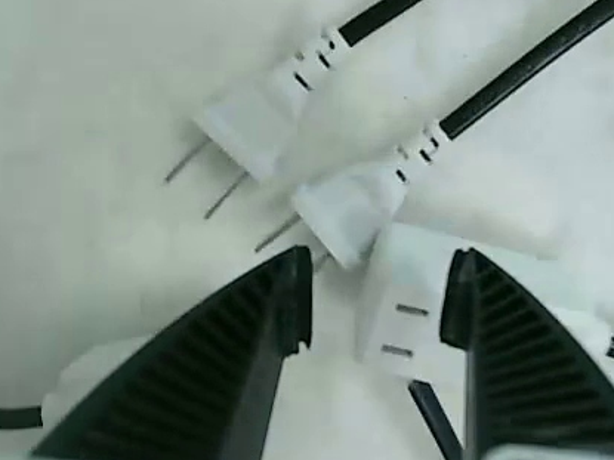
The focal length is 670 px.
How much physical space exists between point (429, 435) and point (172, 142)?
10.3 centimetres

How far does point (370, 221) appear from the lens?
16.3 centimetres

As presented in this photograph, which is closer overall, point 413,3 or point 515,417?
point 515,417

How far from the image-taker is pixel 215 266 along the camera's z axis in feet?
0.59

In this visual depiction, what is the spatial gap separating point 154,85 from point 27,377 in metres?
0.09

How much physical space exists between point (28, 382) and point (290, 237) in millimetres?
85

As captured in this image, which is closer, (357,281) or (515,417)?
(515,417)

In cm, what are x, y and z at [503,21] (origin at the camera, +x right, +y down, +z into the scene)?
(4.8, -5.0, 15.6)

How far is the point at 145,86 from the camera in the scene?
17.3 cm

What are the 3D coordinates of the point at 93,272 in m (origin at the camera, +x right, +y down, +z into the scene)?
(-0.057, 0.011, 0.185)

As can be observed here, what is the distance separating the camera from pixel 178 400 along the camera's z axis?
9.5 centimetres

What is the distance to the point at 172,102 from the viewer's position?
173mm

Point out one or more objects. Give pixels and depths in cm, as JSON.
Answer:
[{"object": "outlet socket", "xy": [391, 312], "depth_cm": 15.0}]

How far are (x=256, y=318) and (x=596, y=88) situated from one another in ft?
0.33

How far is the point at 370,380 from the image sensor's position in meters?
0.18

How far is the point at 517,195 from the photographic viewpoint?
16.4 centimetres

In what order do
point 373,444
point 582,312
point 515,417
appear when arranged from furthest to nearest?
point 373,444 → point 582,312 → point 515,417

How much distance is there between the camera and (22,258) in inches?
7.38
